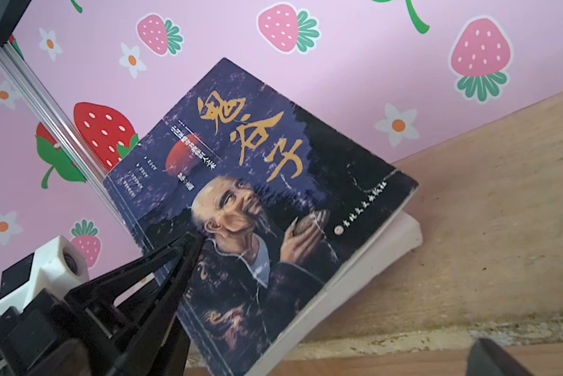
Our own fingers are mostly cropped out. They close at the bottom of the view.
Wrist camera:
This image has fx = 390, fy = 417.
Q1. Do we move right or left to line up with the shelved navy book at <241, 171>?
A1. left

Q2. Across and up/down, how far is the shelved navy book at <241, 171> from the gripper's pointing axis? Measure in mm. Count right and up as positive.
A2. (-30, -55)

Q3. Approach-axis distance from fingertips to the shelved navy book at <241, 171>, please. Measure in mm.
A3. 182

